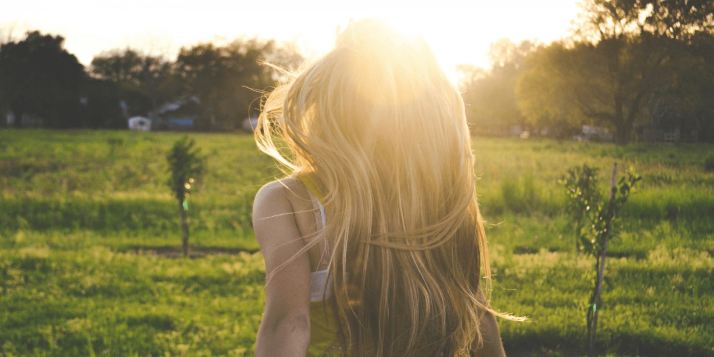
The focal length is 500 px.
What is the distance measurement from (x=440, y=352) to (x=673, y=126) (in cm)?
388

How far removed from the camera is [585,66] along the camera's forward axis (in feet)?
16.7

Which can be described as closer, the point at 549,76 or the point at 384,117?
the point at 384,117

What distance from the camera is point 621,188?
12.6ft

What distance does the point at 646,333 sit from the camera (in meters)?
4.23

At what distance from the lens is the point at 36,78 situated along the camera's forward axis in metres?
39.4

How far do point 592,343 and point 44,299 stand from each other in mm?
6048

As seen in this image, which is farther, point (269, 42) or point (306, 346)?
point (269, 42)

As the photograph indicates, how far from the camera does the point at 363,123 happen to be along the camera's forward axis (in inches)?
59.5

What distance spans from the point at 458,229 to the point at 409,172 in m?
0.32

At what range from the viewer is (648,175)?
449 cm

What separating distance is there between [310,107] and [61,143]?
105ft

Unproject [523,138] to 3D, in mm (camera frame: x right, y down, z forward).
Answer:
(4429, -1051, 13398)

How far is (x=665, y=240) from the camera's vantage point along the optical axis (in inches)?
181

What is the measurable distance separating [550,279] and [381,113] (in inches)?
206

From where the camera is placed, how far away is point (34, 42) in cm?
3750

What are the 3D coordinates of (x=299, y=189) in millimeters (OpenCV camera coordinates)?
(-169, 34, 1481)

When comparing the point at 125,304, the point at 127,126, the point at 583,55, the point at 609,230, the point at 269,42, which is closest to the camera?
the point at 609,230

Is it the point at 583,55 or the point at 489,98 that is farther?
the point at 489,98

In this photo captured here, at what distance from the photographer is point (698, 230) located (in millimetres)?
4043

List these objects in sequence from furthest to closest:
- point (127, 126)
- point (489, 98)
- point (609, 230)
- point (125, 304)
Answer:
point (127, 126), point (489, 98), point (125, 304), point (609, 230)

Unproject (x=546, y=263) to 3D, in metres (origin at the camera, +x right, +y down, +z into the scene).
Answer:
(2.49, 1.12, 6.61)

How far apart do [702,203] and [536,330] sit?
68.4 inches
